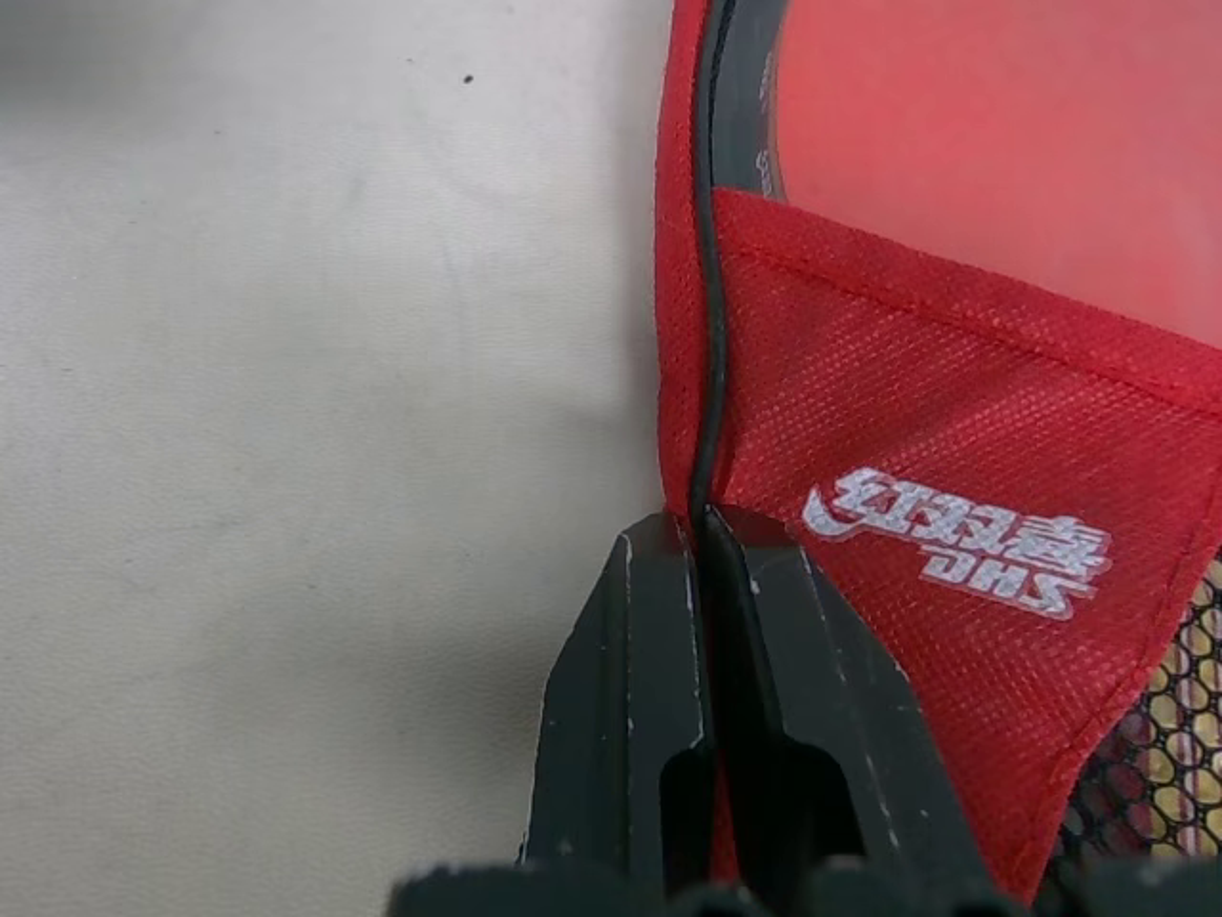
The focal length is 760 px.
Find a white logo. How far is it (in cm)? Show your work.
Pixel: (1024, 562)
Edge pixels: (942, 582), (968, 500)
Size in the image = sqrt((968 - 942)**2 + (582 - 500)**2) = 86 px
Physical size ~ 1.1 cm
Distance from the camera = focal length * physical size / size in the image = 760 * 1.1 / 86 = 9.7 cm
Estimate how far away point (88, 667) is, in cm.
9.2
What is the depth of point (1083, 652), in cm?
9.0
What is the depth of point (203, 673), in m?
0.094
